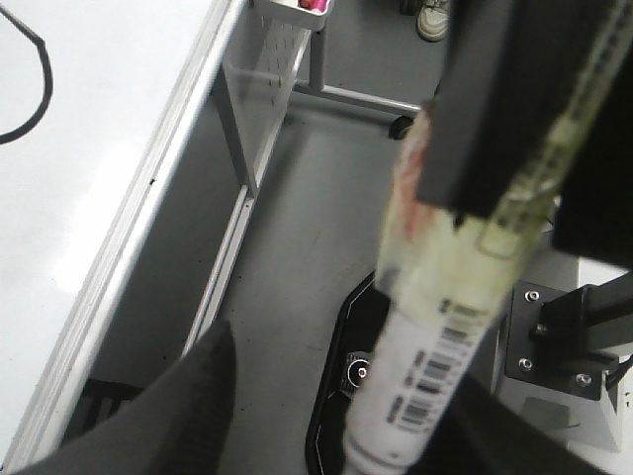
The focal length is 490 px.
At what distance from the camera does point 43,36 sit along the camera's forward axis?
0.253 m

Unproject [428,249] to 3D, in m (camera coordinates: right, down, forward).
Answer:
(0.015, 0.004, 0.065)

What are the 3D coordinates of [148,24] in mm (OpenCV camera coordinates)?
(-100, -115, 292)

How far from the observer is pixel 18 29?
0.247 metres

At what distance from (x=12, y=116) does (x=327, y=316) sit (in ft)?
3.108

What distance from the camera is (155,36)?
0.294 m

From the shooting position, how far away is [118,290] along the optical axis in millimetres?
254

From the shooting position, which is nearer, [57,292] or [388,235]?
[388,235]

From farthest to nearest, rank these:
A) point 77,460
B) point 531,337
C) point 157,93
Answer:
point 531,337 > point 157,93 > point 77,460

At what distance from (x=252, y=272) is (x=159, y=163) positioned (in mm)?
889

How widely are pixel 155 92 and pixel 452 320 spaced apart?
26.3 centimetres

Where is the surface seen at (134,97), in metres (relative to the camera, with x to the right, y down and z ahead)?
(-0.104, -0.068, 0.278)

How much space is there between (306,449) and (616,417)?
0.774m

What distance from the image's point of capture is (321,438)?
0.965 m

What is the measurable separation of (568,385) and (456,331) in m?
0.323

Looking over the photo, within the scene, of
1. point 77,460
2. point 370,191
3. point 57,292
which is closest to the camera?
point 77,460

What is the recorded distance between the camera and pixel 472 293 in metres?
0.063

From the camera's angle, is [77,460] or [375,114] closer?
[77,460]

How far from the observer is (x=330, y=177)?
4.142 ft

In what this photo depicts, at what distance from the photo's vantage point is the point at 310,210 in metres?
1.224

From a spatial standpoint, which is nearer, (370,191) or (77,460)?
(77,460)

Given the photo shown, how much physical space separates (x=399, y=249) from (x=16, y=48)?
25.1 cm

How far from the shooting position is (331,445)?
95.1 centimetres
